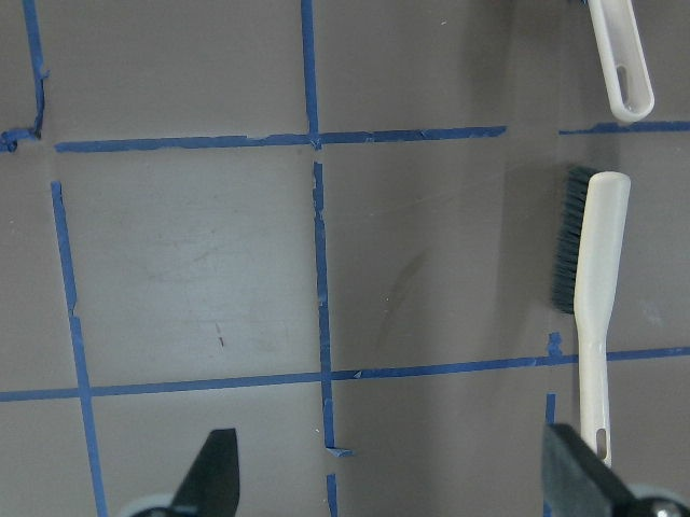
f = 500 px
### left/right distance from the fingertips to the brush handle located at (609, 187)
right 21.7cm

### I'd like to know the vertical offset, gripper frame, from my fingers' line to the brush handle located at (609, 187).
up 8.9cm

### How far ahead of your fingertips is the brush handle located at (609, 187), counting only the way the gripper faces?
about 29.7cm

